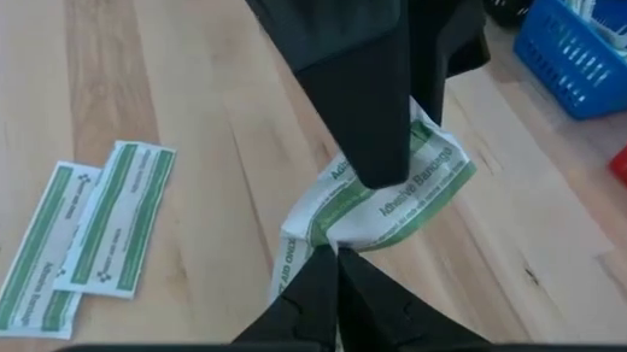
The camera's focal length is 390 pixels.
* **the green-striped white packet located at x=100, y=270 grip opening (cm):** 3.5
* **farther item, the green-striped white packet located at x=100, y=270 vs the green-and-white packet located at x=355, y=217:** green-striped white packet
